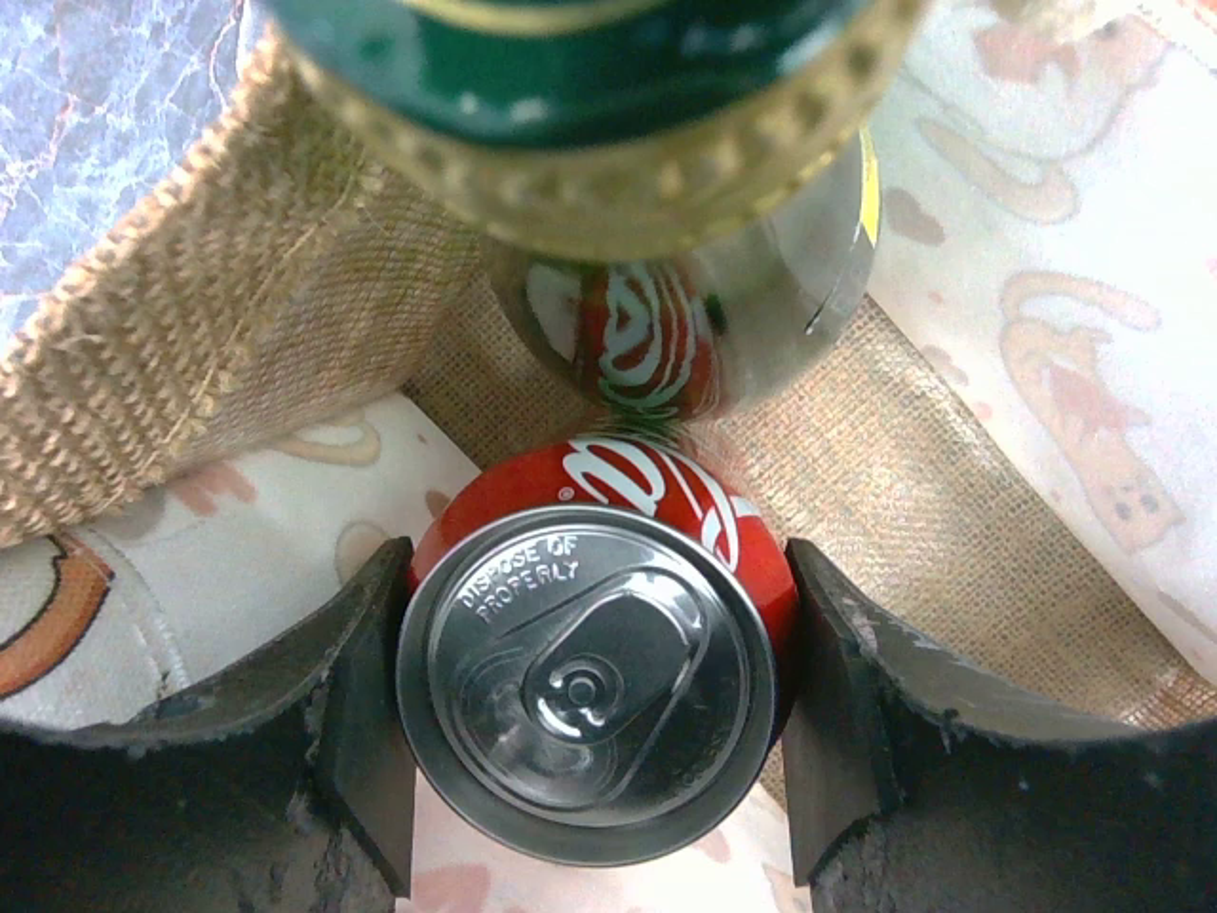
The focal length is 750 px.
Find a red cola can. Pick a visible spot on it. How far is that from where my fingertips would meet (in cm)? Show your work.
Where the fingertips would meet: at (607, 551), depth ≈ 14.9 cm
Red cola can: at (598, 628), depth ≈ 9.8 cm
Forward = object depth - fingertip depth = 9.8 - 14.9 = -5.1 cm
Right of the fingertips ≈ 0.0 cm
Down from the fingertips ≈ 0.4 cm
Total distance = sqrt(forward^2 + right^2 + down^2) = sqrt((-5.1)^2 + 0.0^2 + 0.4^2) = 5.1 cm
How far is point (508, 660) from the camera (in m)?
0.099
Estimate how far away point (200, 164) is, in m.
0.057
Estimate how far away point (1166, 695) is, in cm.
20.5
